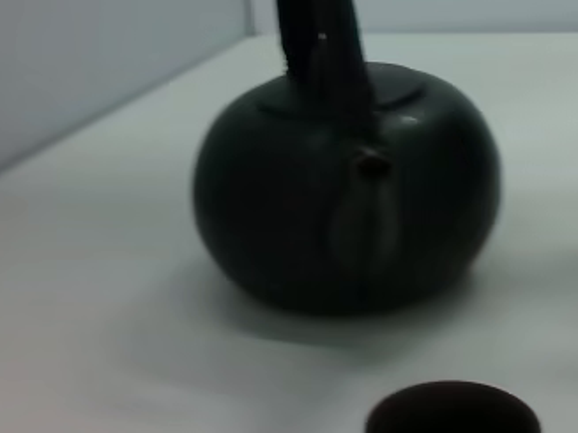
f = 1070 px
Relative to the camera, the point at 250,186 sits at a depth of 16.3 in.
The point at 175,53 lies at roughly 33.3 in from the camera.
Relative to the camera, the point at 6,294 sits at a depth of 19.9 in.
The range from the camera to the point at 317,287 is 16.6 in.
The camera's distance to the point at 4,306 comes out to 19.4 in.
